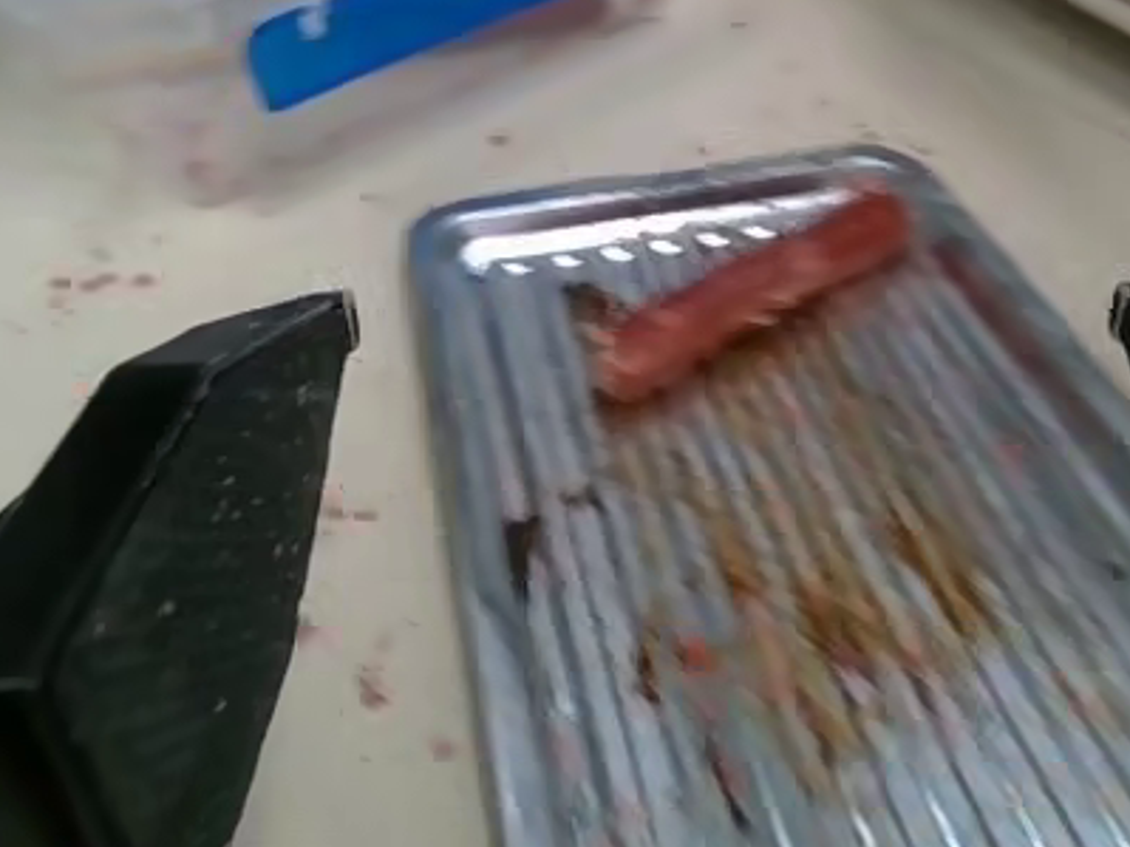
Check whether the width of the sausage is under 2.9 cm. Write 1 for yes and 0 for no. 1
What is the distance between the camera and the sausage? 25.0 cm
